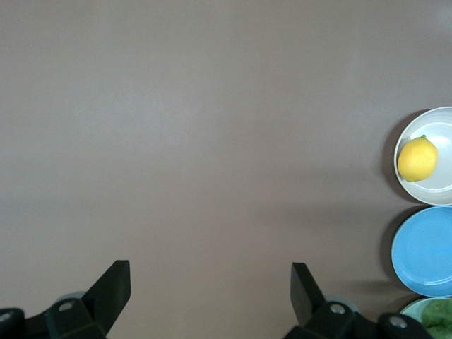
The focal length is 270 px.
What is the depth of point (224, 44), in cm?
55.9
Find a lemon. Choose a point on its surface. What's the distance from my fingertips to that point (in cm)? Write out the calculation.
Where the fingertips would meet: at (211, 276), depth ≈ 16.4 cm
Lemon: at (417, 159), depth ≈ 51.3 cm
Ahead = object depth − fingertip depth = 51.3 − 16.4 = 34.9 cm
Right of the fingertips ≈ 36.9 cm
Down from the fingertips ≈ -8.7 cm
Straight-line distance = √(ahead² + right² + down²) = √(34.9² + 36.9² + (-8.7)²) = 51.5 cm
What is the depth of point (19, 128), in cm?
59.6
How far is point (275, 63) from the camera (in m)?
0.56
